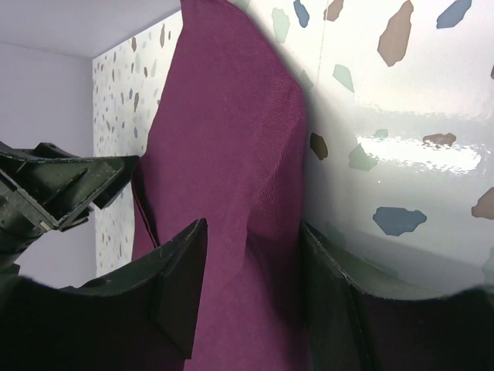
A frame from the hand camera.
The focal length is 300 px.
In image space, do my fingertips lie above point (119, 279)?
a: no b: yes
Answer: b
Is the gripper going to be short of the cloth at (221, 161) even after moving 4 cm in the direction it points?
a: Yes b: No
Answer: a
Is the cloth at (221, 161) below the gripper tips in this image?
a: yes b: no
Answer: b
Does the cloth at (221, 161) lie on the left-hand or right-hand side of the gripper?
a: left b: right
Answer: a
